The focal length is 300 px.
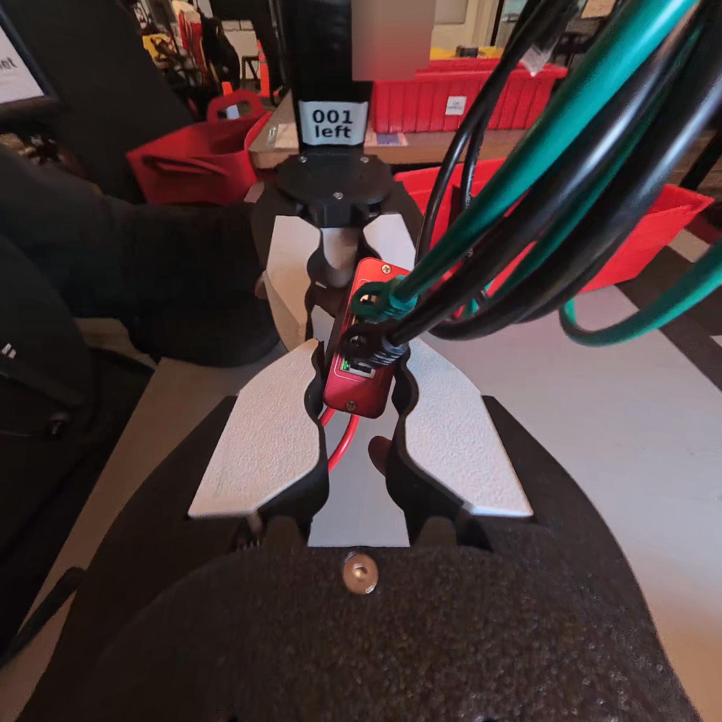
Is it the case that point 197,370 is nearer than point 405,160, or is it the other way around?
point 197,370

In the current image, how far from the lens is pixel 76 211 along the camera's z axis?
284 millimetres

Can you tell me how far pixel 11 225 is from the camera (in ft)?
0.84

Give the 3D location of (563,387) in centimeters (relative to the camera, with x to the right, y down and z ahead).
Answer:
(19.7, 2.6, 29.5)

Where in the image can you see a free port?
(361,368)

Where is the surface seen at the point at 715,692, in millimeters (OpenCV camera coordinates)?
(191, 178, 163)

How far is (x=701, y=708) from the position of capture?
0.522 feet

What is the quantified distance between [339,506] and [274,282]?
0.554 feet

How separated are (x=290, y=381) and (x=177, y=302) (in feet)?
1.05

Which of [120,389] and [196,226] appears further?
[196,226]

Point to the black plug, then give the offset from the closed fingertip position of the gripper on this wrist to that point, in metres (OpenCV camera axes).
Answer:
(381, 349), offset (0.007, 0.005, -0.050)

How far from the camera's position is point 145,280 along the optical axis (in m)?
0.32

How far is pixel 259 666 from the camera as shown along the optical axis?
0.04 metres

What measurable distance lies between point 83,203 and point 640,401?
22.00 inches

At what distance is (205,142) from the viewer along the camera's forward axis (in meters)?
0.94

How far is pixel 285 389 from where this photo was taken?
0.10 metres

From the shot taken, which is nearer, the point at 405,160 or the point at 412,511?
the point at 412,511

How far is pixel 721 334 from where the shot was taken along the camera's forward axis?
0.34 m
